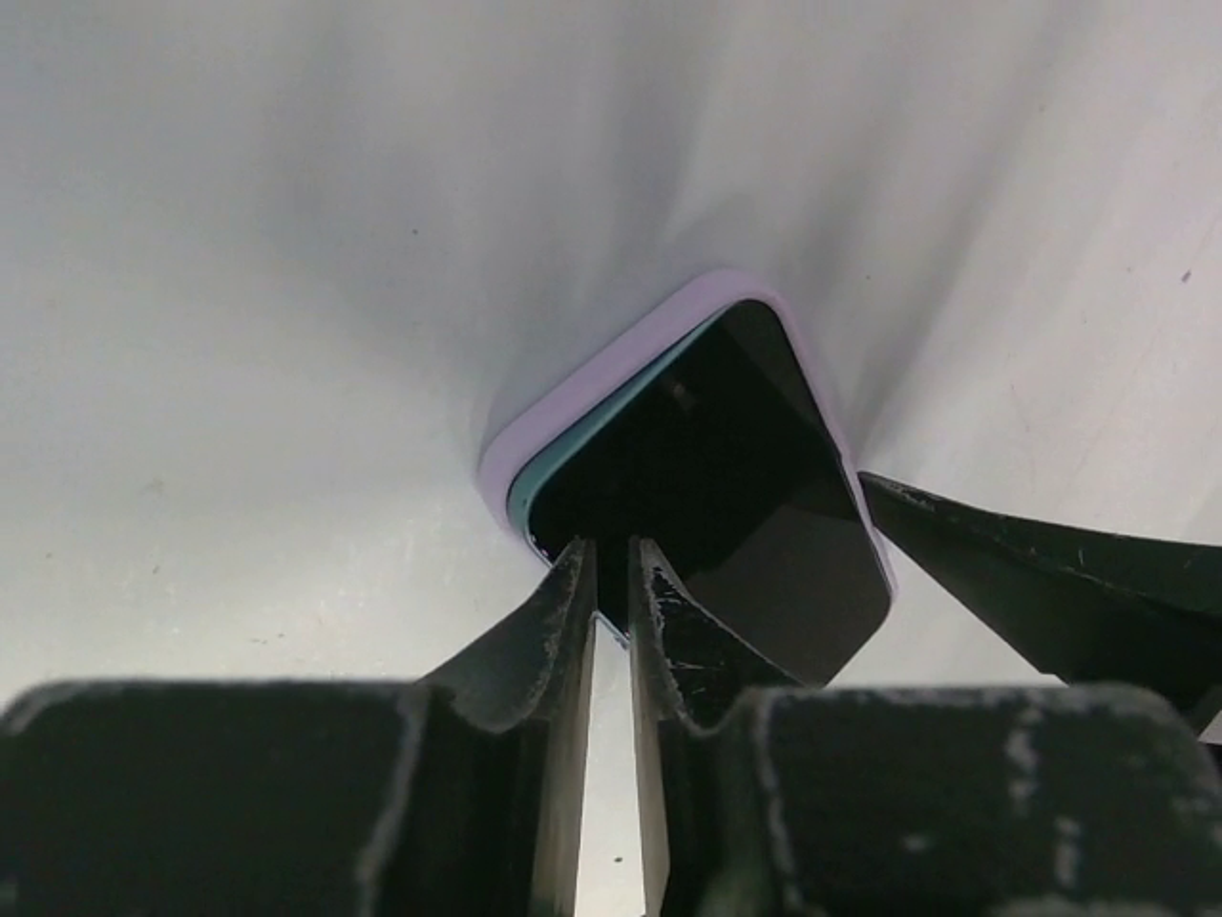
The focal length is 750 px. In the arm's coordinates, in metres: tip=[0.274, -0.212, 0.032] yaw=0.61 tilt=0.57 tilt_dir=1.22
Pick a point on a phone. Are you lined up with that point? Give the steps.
Phone: pixel (726, 478)
Where the gripper would land: (581, 511)
Gap right in the image ≈ 0.037 m
Gap up in the image ≈ -0.004 m
Image right, in the arm's axes = (cos(yaw), sin(yaw)) = (cos(0.61), sin(0.61)) = (0.820, 0.573)
Image up, in the arm's axes = (-sin(yaw), cos(yaw)) = (-0.573, 0.820)
Move = gap right × image right + gap up × image up = 0.037 × (0.820, 0.573) + (-0.004) × (-0.573, 0.820) = (0.033, 0.018) m
Goal = tip + move = (0.274, -0.212) + (0.033, 0.018) = (0.307, -0.194) m
Distance to move = √(0.033² + 0.018²) = 0.038 m
Lined up (within 0.02 m)? 0.038 ≥ 0.02, so no
